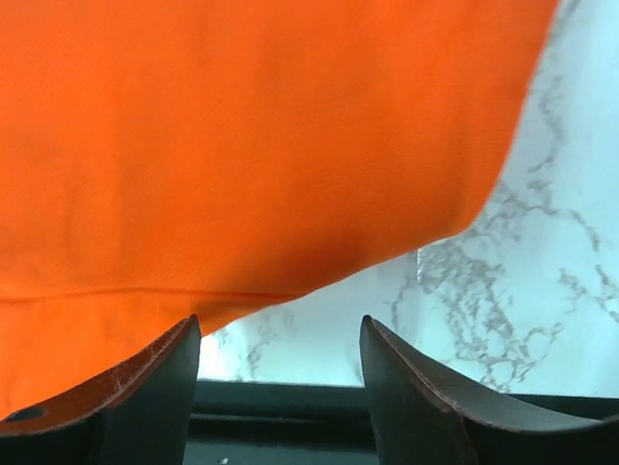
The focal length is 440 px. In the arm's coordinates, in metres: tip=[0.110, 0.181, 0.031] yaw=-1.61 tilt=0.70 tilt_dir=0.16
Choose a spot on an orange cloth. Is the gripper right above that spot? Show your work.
Orange cloth: pixel (147, 161)
Going straight down, the gripper lands at: (290, 310)
Gap right in the picture ≈ -0.052 m
Gap up in the picture ≈ 0.058 m
Picture right, in the arm's axes = (cos(yaw), sin(yaw)) = (cos(-1.61), sin(-1.61)) = (-0.039, -0.999)
Picture up, in the arm's axes = (-sin(yaw), cos(yaw)) = (0.999, -0.039)
Move = gap right × picture right + gap up × picture up = -0.052 × (-0.039, -0.999) + 0.058 × (0.999, -0.039) = (0.060, 0.050) m
Target = tip + move = (0.110, 0.181) + (0.060, 0.050) = (0.170, 0.231) m
Length of the move = √(0.060² + 0.050²) = 0.078 m
Lined up (within 0.02 m)? 0.078 ≥ 0.02, so no
